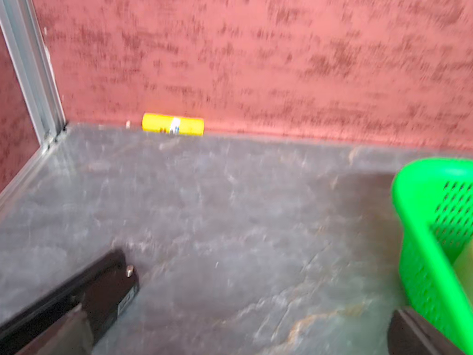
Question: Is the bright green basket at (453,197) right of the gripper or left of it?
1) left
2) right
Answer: 2

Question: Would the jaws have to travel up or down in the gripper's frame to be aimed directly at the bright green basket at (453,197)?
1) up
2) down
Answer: 2

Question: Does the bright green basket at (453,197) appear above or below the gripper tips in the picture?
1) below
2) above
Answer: 2

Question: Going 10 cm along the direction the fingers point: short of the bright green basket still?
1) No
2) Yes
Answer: 2

